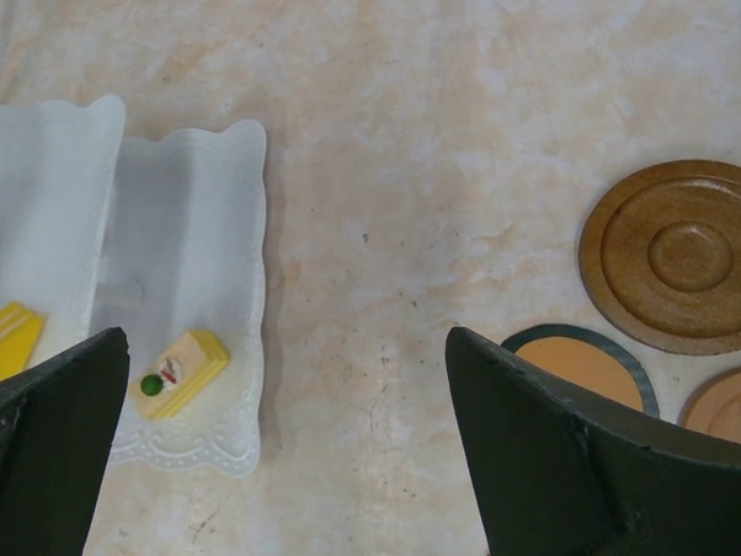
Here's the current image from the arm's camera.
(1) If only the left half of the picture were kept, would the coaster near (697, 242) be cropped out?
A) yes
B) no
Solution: A
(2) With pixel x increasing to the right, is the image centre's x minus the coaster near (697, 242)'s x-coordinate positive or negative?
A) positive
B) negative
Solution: B
